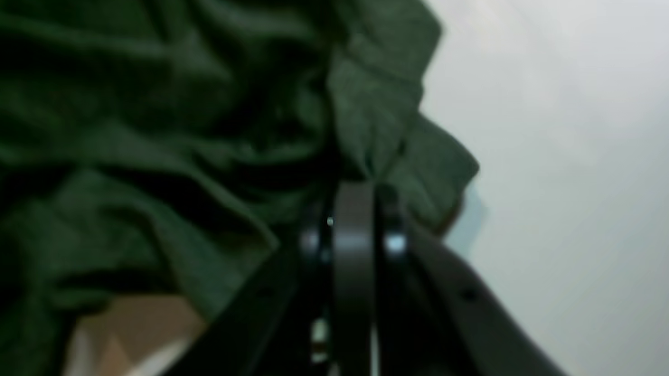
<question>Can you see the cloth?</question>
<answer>yes</answer>
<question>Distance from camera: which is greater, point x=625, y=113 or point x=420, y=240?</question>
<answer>point x=625, y=113</answer>
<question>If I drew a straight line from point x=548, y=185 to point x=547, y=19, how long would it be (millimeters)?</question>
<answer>53 mm</answer>
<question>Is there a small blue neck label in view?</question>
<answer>no</answer>
